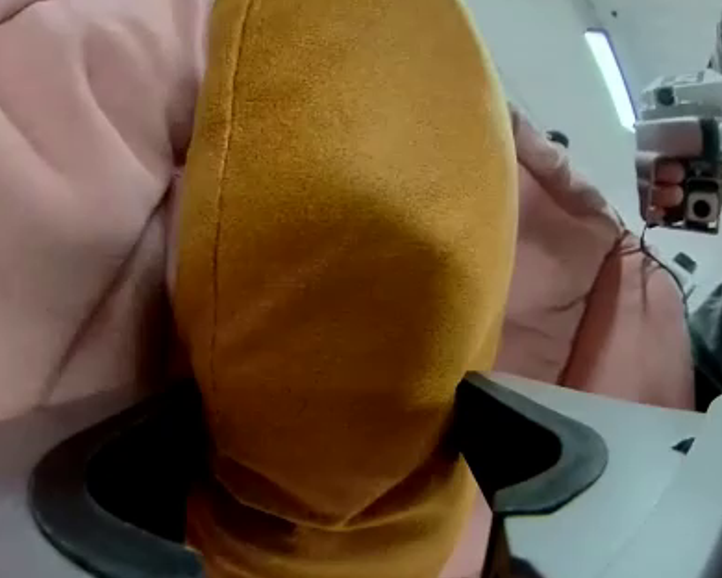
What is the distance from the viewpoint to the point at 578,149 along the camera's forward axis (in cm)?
347.7

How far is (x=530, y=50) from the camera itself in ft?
7.74

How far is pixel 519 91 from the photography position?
11.000 ft

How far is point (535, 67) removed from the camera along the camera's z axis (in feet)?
8.46

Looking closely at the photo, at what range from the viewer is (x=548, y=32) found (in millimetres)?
1890

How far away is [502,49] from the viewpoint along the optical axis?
265.6cm

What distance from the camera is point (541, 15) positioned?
68.24 inches

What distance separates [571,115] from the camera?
9.759 ft
